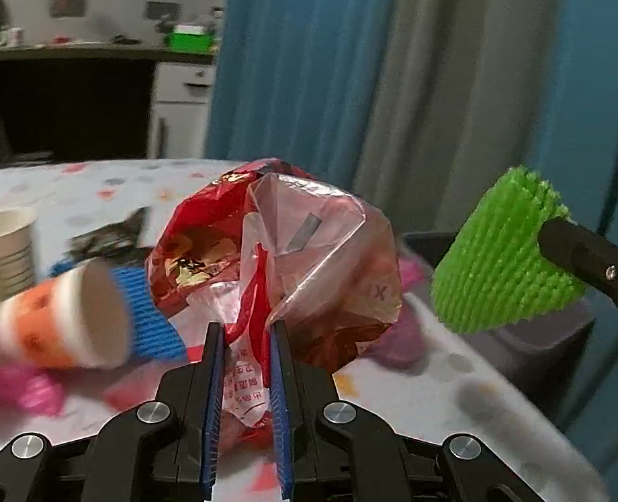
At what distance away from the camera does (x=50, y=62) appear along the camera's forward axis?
3.983 ft

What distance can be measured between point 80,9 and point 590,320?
2.074 metres

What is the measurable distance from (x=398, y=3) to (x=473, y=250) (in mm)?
607

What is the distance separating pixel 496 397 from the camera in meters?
0.333

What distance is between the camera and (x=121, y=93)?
53.03 inches

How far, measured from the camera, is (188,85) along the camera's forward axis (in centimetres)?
135.7

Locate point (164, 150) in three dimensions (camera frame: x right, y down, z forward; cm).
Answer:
(-53.7, -38.1, 144.1)

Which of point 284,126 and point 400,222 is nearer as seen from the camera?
point 400,222

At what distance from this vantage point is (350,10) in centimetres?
69.4

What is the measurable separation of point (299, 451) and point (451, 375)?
0.320 m

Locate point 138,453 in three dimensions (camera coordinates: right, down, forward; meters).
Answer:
(-0.029, 0.037, 0.062)

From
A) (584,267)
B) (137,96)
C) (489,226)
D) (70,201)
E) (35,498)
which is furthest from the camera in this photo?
(137,96)

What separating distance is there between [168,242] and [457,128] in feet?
1.921

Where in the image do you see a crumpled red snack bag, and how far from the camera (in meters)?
(286,265), 0.122 meters

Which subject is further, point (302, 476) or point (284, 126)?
point (284, 126)

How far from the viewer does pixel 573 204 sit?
483 millimetres

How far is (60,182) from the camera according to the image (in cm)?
52.3

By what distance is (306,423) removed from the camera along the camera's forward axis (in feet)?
0.261
